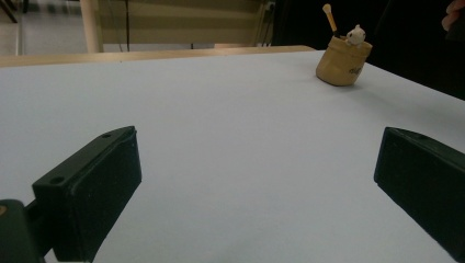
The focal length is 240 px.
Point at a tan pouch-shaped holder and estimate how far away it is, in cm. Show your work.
Position in the image: (341, 63)
Edges: (324, 51), (361, 69)
Apparent span = √((361 - 324)² + (69 - 51)²) = 41 px
Actual span ≈ 7.4 cm
Distance = focal length × actual span / apparent span = 240 × 7.4 / 41 = 43.3 cm
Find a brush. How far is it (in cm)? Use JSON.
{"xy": [331, 21], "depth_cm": 41.3}
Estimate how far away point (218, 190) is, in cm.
19.4
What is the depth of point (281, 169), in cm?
22.7
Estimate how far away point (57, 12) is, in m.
2.877
